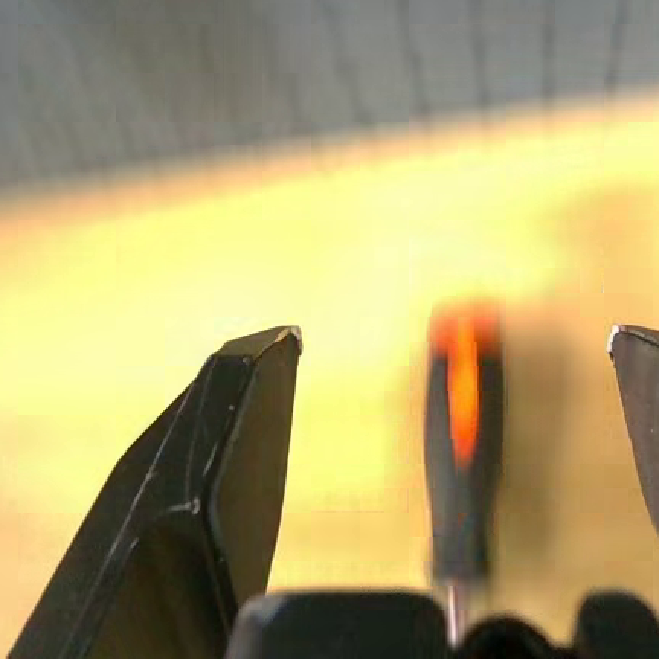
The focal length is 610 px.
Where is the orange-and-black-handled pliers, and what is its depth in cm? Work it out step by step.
Location: (464, 398)
Edges: (426, 471), (498, 475)
Size in the image = √((498 - 426)² + (475 - 471)²) = 72 px
Physical size ≈ 2.1 cm
Distance = focal length × physical size / size in the image = 610 × 2.1 / 72 = 17.8 cm
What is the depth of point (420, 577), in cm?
18.3
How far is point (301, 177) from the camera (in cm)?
28.4
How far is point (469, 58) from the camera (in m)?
0.236
